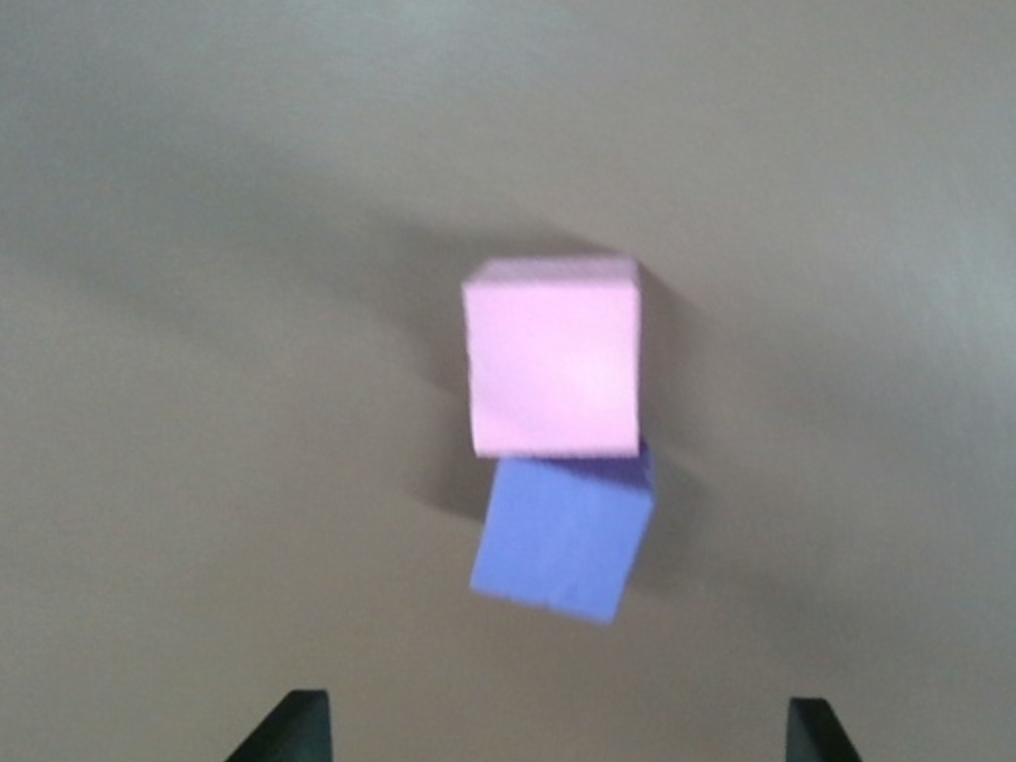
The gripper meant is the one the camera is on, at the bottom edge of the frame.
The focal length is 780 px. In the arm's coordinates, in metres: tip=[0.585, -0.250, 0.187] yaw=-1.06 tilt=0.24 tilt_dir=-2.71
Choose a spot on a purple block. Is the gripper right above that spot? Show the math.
Purple block: at (565, 533)
Spot straight below the gripper: (586, 494)
Gap right in the image ≈ -0.009 m
Gap up in the image ≈ -0.017 m
Image right, in the arm's axes = (cos(yaw), sin(yaw)) = (cos(-1.06), sin(-1.06)) = (0.489, -0.872)
Image up, in the arm's axes = (-sin(yaw), cos(yaw)) = (0.872, 0.489)
Move = gap right × image right + gap up × image up = -0.009 × (0.489, -0.872) + (-0.017) × (0.872, 0.489) = (-0.019, 0.000) m
Target = tip + move = (0.585, -0.250) + (-0.019, 0.000) = (0.566, -0.250) m
Length of the move = √((-0.019)² + 0.000²) = 0.019 m
Lined up (within 0.02 m)? 0.019 < 0.02, so yes
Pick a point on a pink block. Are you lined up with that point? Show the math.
Pink block: at (551, 323)
Spot straight below the gripper: (586, 494)
Gap right in the image ≈ -0.009 m
Gap up in the image ≈ 0.065 m
Image right, in the arm's axes = (cos(yaw), sin(yaw)) = (cos(-1.06), sin(-1.06)) = (0.489, -0.872)
Image up, in the arm's axes = (-sin(yaw), cos(yaw)) = (0.872, 0.489)
Move = gap right × image right + gap up × image up = -0.009 × (0.489, -0.872) + 0.065 × (0.872, 0.489) = (0.052, 0.040) m
Target = tip + move = (0.585, -0.250) + (0.052, 0.040) = (0.637, -0.210) m
Length of the move = √(0.052² + 0.040²) = 0.066 m
Lined up (within 0.02 m)? 0.066 ≥ 0.02, so no
